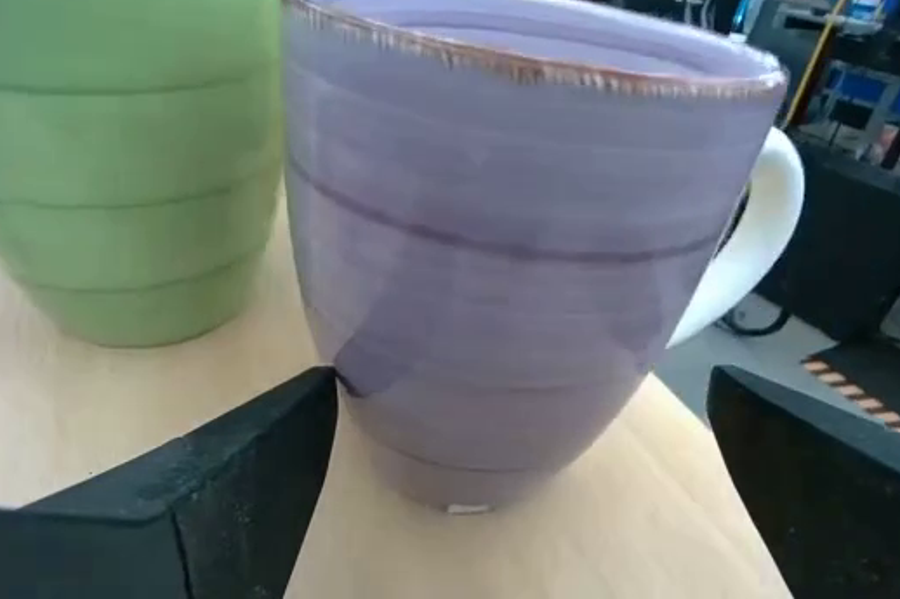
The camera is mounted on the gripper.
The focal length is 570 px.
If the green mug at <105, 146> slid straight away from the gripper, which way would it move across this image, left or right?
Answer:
left
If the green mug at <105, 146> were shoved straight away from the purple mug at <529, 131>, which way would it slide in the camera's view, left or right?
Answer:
left
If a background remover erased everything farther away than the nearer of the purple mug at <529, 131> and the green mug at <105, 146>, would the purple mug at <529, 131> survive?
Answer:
yes
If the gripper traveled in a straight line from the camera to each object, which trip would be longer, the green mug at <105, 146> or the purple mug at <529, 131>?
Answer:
the green mug
